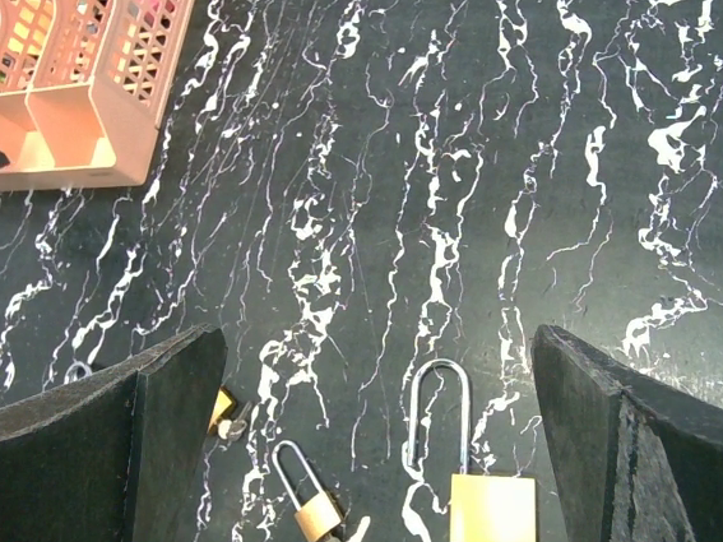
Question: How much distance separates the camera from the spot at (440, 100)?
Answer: ~49.0 cm

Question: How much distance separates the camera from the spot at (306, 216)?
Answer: ~50.5 cm

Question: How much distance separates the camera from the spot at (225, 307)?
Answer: ~50.8 cm

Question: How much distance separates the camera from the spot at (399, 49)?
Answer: ~52.5 cm

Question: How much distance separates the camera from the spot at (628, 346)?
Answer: ~37.1 cm

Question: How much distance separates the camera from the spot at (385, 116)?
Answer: ~50.6 cm

